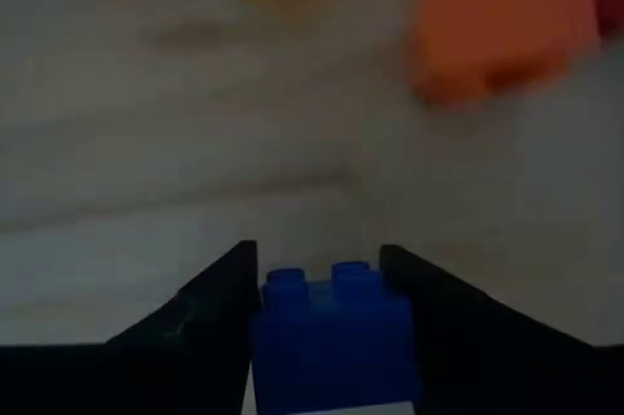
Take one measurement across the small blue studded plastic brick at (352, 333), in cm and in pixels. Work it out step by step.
Actual size ~ 3.0 cm
Edge pixels: (253, 344), (412, 328)
Size in pixels = sqrt((412 - 253)**2 + (344 - 328)**2) = 160 px
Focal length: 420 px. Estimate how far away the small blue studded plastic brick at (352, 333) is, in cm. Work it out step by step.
Distance = focal length * actual size / size in pixels = 420 * 3.0 / 160 = 7.9 cm
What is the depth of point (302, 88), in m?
0.122
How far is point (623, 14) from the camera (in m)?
0.091
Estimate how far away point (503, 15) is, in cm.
8.3
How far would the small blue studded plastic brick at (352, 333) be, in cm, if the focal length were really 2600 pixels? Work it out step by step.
Distance = focal length * actual size / size in pixels = 2600 * 3.0 / 160 = 48.8 cm
